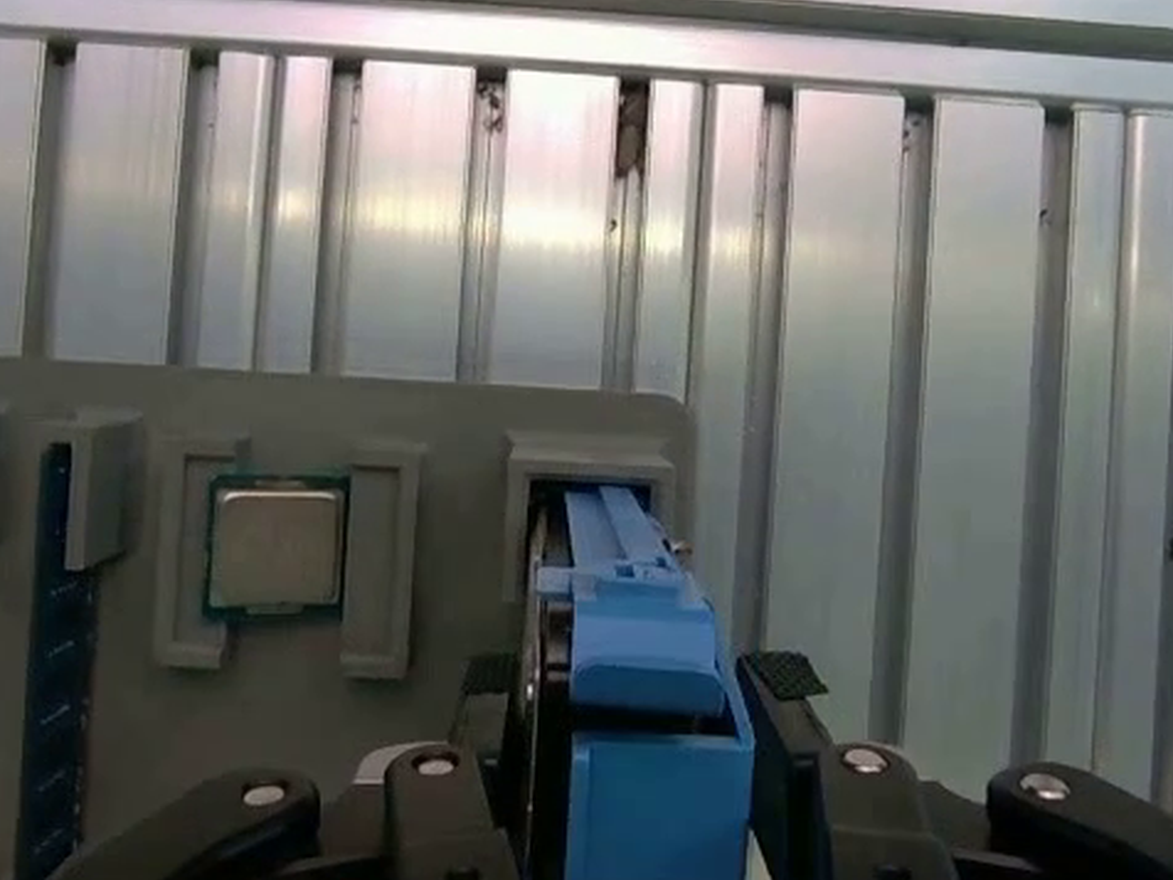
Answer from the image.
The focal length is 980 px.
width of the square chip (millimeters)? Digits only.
32
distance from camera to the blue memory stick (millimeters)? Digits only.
242
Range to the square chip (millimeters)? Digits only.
247
